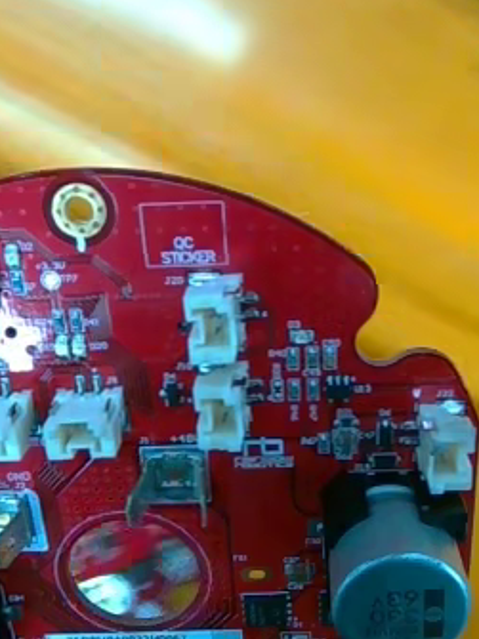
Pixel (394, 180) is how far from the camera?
Approx. 9in.
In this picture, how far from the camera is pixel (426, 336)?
Approx. 7in.
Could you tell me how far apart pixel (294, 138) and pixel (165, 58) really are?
Approx. 2in.
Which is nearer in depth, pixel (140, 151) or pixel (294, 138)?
Pixel (140, 151).
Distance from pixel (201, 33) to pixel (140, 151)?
Approx. 3in.
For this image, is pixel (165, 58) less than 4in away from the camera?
No.
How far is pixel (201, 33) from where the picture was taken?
Approx. 9in.
